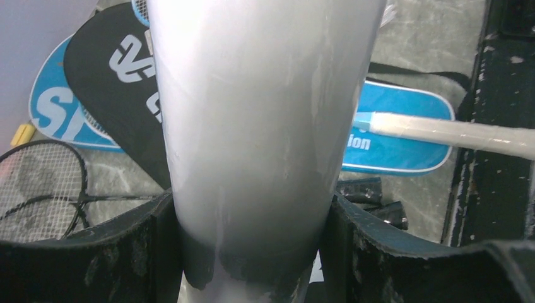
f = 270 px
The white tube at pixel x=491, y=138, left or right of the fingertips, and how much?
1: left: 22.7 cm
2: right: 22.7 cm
2

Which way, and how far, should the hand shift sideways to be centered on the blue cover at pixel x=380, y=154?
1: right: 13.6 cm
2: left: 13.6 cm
1

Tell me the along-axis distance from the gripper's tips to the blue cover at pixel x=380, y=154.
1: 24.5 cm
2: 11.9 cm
2

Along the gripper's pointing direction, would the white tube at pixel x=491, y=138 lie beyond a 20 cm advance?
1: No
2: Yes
1

